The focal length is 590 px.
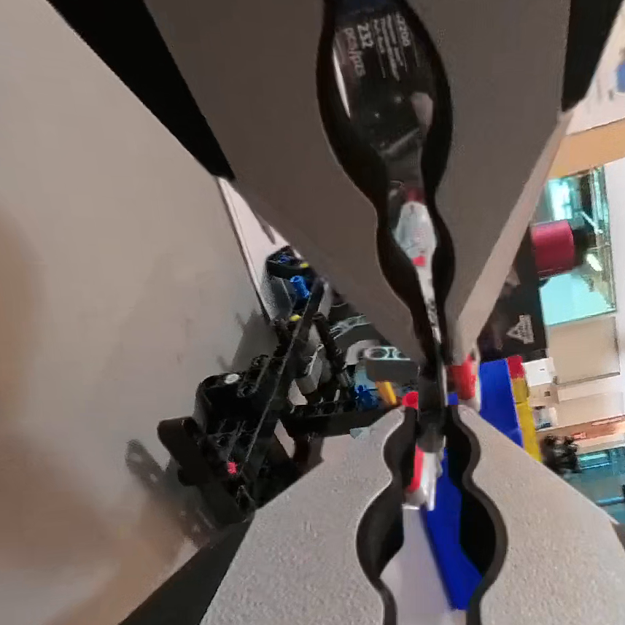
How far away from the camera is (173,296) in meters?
0.22

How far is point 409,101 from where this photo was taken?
429mm

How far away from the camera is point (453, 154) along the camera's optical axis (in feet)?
0.35

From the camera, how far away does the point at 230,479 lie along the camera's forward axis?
0.568ft

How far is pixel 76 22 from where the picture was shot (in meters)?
0.10

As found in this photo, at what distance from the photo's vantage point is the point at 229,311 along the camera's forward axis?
0.26 m

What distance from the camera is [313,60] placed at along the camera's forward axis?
102 mm

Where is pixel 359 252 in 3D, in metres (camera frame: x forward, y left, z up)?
(0.120, -0.010, 0.010)

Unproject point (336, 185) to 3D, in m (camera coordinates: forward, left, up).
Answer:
(0.113, -0.006, 0.020)

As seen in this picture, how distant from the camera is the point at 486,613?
0.07 metres

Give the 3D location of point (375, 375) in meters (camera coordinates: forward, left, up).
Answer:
(0.176, -0.019, -0.020)

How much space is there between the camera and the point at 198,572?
8.3 centimetres
